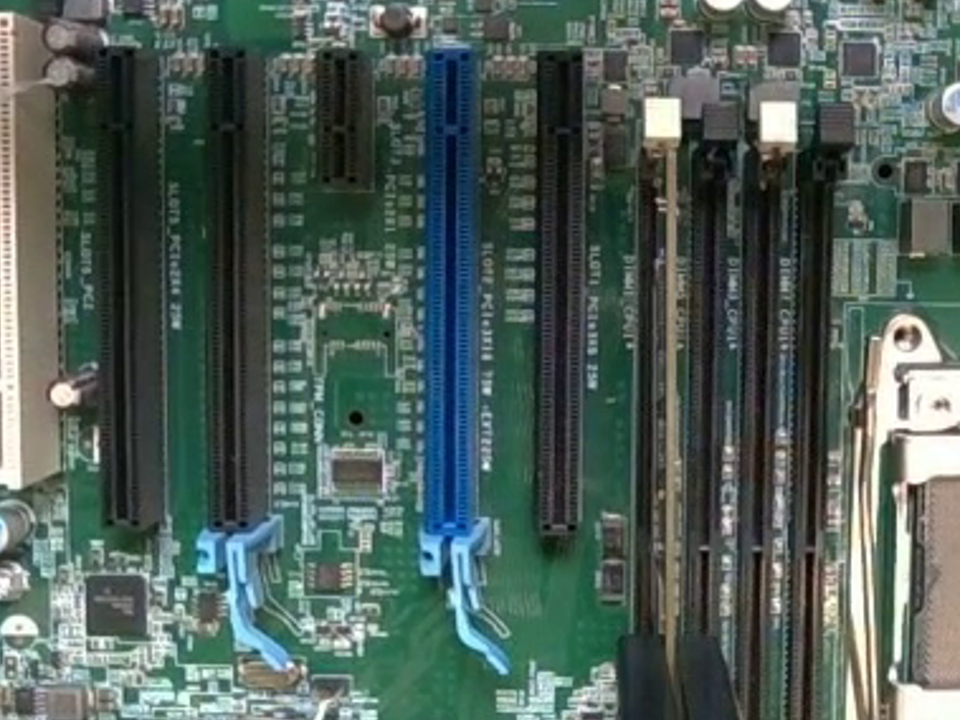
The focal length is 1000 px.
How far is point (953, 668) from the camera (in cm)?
19.7
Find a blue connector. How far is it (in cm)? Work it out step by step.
Location: (449, 538)
Edges: (433, 49), (465, 644)
Size in pixels = sqrt((465 - 433)**2 + (644 - 49)**2) = 596 px
True size ~ 10.9 cm
Distance = focal length * true size / size in pixels = 1000 * 10.9 / 596 = 18.3 cm
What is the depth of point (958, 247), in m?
0.191
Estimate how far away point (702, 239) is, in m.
0.193
